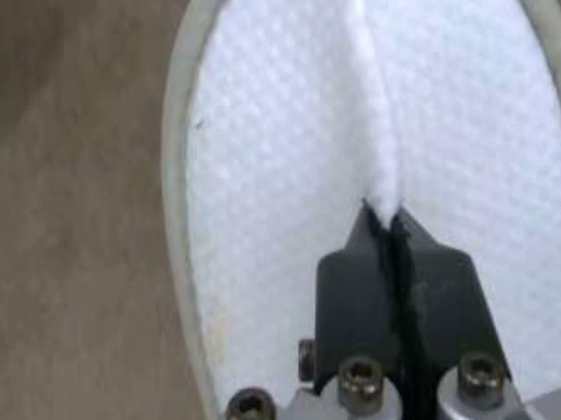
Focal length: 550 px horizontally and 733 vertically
Work out how far the slipper located at [289, 139] is from pixel [431, 161].
A. 4 cm B. 6 cm C. 10 cm D. 16 cm
A
Say whether pixel [56, 240] sits closer to the lens than pixel [299, 27] does.
A. No B. Yes
A
How far away from the viewer does pixel [155, 340] sit?
A. 79 cm B. 37 cm
B
Camera distance of the slipper located at [289, 139]?
A. 15 cm B. 7 cm
A
From this vantage point, how far off is pixel [341, 302]?
A. 37 cm B. 6 cm C. 11 cm D. 20 cm
C
Say whether pixel [222, 208] is located less than 33 cm from the camera that shot this.
A. Yes B. No
A
